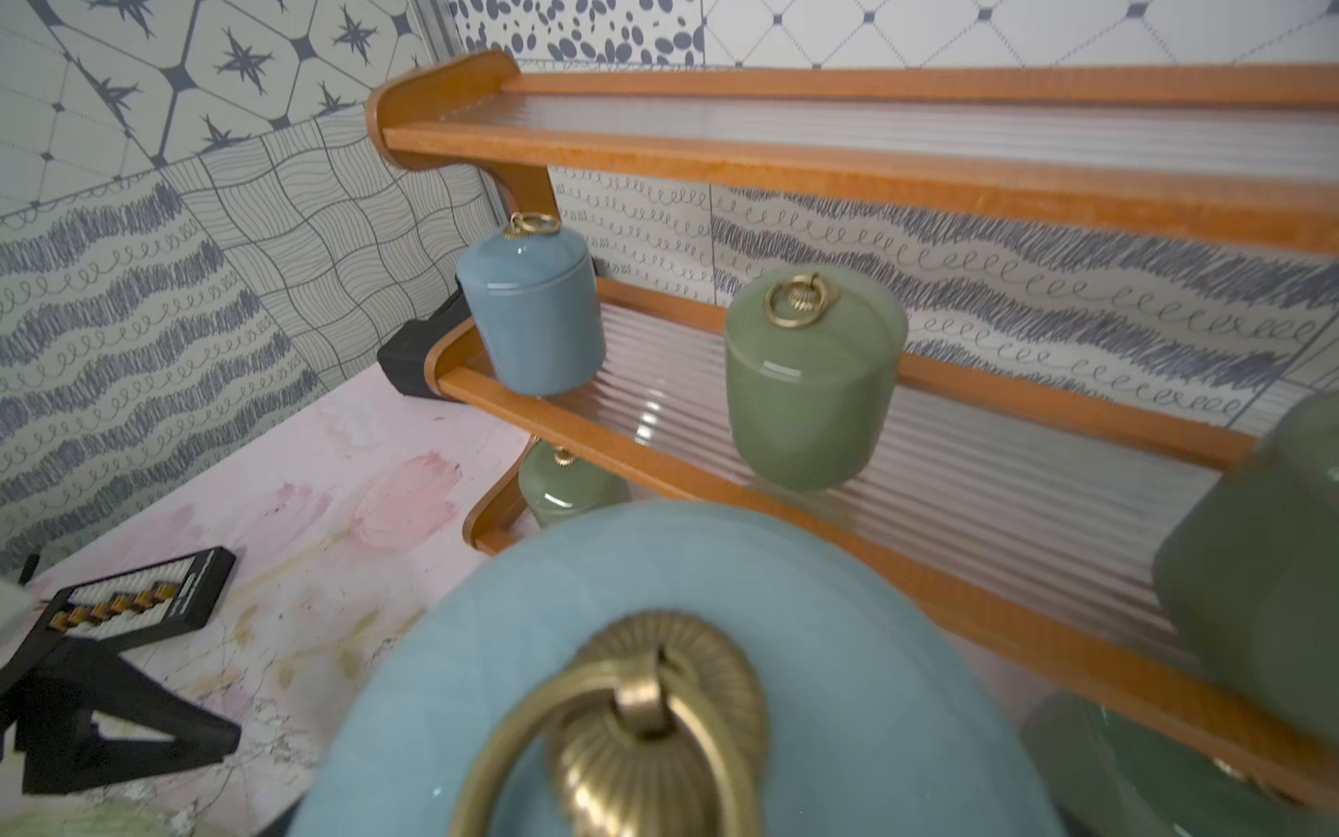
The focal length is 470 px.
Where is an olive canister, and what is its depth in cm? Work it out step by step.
Position in the image: (816, 323)
Edge pixels: (776, 483), (832, 266)
Size in the image = sqrt((832 - 776)**2 + (483 - 266)**2) = 224 px
True size ~ 9.4 cm
Depth = focal length * true size / size in the image = 470 * 9.4 / 224 = 19.7 cm
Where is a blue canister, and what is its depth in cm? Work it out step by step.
Position in the image: (527, 274)
Edge pixels: (477, 327), (595, 280)
Size in the image = sqrt((595 - 477)**2 + (327 - 280)**2) = 127 px
True size ~ 7.2 cm
Depth = focal length * true size / size in the image = 470 * 7.2 / 127 = 26.6 cm
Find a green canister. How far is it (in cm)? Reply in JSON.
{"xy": [565, 486], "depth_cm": 32.5}
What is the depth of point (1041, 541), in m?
0.201
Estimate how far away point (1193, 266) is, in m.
0.273
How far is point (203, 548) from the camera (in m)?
0.454
